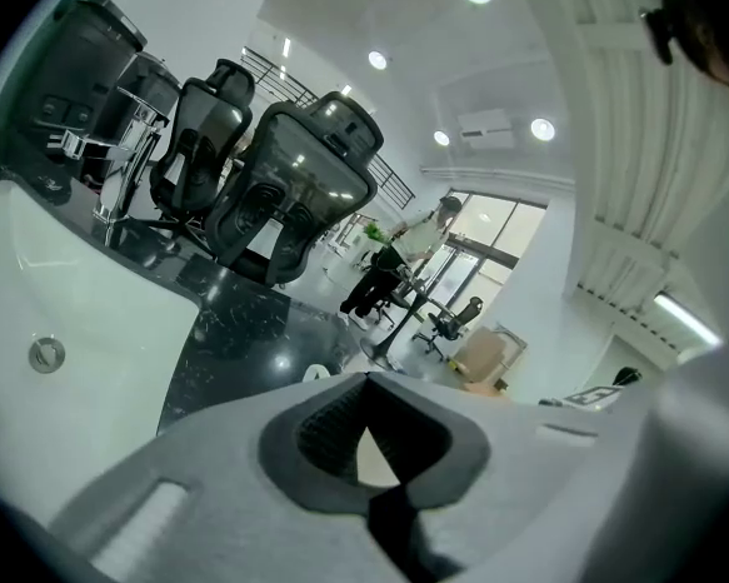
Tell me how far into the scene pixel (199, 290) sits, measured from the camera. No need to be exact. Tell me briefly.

Roughly 208 mm from the viewpoint.

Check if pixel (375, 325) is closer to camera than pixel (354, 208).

nope

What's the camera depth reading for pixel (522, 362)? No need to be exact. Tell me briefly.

2778 mm, roughly.

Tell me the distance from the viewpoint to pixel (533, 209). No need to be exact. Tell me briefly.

3611 mm from the camera.

